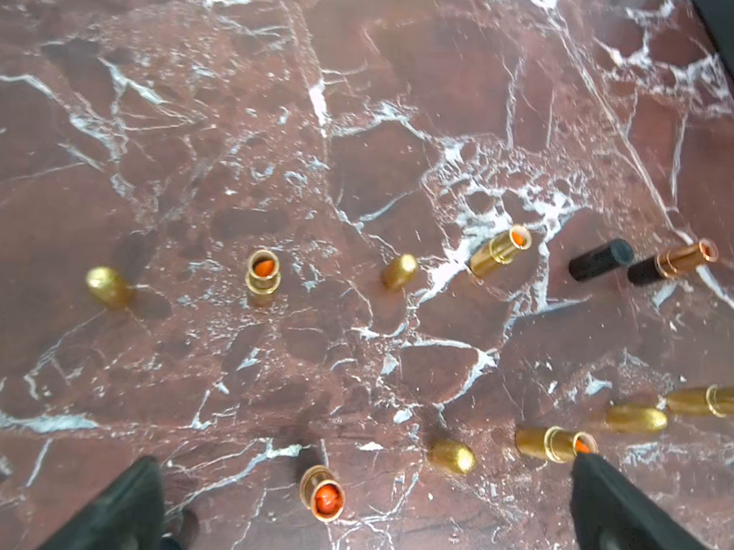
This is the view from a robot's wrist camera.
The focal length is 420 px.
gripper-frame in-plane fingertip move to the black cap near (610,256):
right 7.2 in, down 2.6 in
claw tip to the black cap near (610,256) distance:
11.3 in
